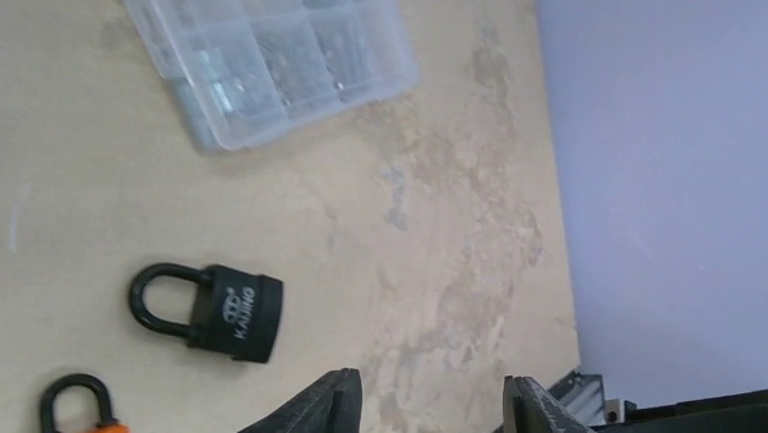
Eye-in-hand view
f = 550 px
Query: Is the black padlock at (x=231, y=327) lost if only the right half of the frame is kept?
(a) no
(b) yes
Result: b
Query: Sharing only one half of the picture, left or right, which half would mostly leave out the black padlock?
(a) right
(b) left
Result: a
